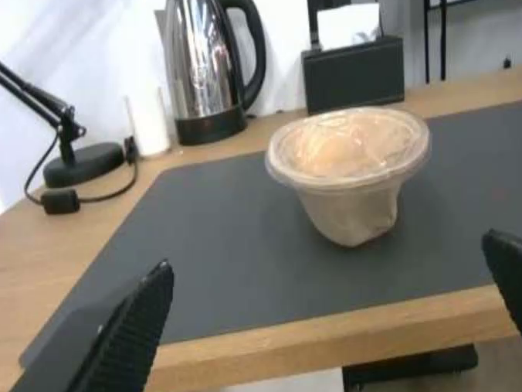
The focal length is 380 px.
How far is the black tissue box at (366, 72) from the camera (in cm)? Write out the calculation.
Physical span ≈ 19.7 cm
Edges: (304, 81), (403, 67)
Span in the image = sqrt((403 - 304)^2 + (81 - 67)^2) = 100 px
Depth = focal length * physical span / span in the image = 380 * 19.7 / 100 = 74.9 cm
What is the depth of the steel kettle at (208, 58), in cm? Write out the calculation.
Physical span ≈ 19.8 cm
Edges: (165, 63), (265, 53)
Span in the image = sqrt((265 - 165)^2 + (63 - 53)^2) = 100 px
Depth = focal length * physical span / span in the image = 380 * 19.8 / 100 = 75.2 cm
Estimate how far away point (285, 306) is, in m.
0.289
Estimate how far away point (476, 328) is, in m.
0.249
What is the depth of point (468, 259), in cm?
29.2
